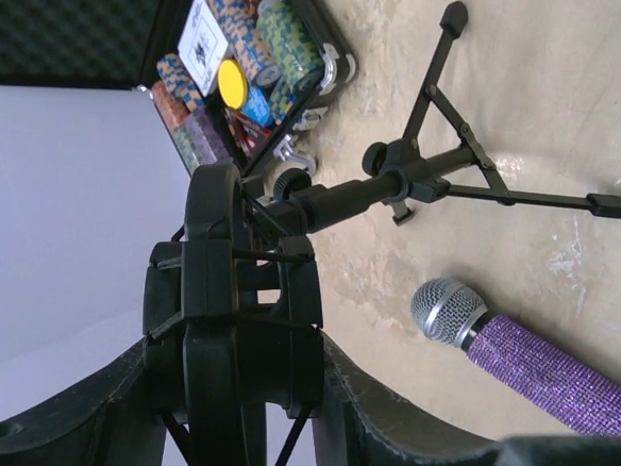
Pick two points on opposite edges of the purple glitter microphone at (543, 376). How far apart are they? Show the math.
Physical size ≈ 4.0 cm
Opposite edges: (529, 399), (561, 349)
Size in the image = √((561 - 529)² + (399 - 349)²) = 59 px
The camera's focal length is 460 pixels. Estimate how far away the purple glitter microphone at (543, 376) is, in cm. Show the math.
Distance from the camera = focal length · physical size / size in the image = 460 · 4.0 / 59 = 31.2 cm
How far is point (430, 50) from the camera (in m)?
0.320
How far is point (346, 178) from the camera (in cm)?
43.1
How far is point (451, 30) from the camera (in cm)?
29.2
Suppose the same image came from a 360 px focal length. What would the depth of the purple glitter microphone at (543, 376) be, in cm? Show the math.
Distance from the camera = focal length · physical size / size in the image = 360 · 4.0 / 59 = 24.4 cm
